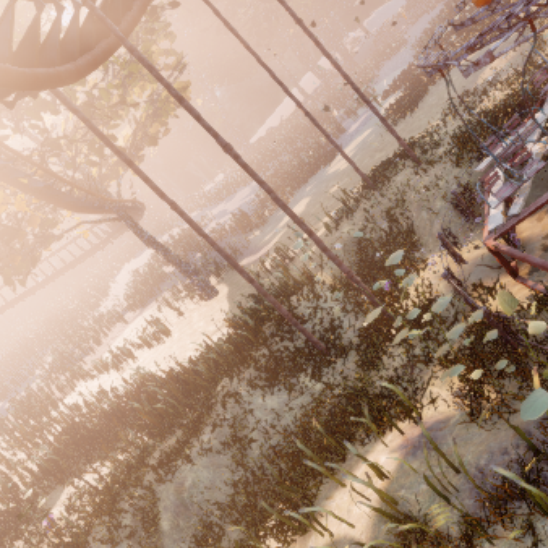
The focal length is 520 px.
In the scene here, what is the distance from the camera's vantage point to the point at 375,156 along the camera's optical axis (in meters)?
24.7

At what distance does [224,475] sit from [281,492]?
2722 millimetres

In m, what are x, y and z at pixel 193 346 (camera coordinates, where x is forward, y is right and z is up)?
(22.38, -3.48, -3.20)

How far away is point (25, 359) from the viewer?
45.9 metres

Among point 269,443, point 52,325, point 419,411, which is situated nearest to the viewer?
point 419,411

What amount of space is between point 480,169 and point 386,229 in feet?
15.3

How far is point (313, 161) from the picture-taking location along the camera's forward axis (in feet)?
120

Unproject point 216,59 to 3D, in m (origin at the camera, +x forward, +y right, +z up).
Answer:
(62.80, -6.75, 25.02)

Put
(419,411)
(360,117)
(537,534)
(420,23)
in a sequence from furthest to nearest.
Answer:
(420,23) > (360,117) > (419,411) > (537,534)

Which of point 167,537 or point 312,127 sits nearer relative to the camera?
point 167,537

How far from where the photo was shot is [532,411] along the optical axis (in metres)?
4.63

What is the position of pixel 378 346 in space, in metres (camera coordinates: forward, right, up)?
(12.23, 2.49, -1.75)

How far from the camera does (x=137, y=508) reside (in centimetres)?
1326

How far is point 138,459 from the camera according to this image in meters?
14.3

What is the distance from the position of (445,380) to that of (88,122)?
954 cm

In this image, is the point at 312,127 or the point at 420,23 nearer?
the point at 312,127

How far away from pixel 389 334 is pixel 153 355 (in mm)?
15251

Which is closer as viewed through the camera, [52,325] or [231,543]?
[231,543]

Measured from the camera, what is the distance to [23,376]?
37.7 metres

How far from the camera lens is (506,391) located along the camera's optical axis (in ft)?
27.2

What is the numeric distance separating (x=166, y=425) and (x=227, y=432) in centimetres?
427

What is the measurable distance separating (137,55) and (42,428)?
19.3m

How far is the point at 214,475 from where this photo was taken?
41.5 feet
